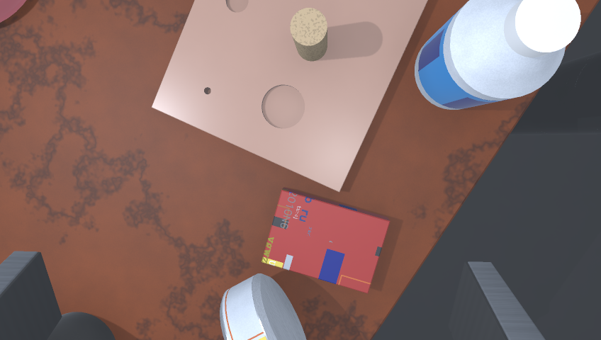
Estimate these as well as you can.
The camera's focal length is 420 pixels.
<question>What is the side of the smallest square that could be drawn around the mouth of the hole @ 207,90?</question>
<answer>0.006 m</answer>
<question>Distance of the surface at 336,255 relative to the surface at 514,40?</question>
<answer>0.206 m</answer>
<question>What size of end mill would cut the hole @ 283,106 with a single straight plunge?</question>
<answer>0.036 m</answer>
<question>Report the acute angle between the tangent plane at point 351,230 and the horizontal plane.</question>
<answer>0°</answer>
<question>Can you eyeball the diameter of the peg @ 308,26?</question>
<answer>0.025 m</answer>
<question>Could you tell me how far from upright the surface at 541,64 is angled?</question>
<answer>34°</answer>
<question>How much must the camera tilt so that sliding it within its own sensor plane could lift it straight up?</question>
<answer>84°</answer>
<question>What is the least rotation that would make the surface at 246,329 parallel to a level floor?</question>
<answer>30°</answer>
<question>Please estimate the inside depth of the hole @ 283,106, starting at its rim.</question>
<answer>0.004 m</answer>
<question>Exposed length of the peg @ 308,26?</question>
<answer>0.058 m</answer>
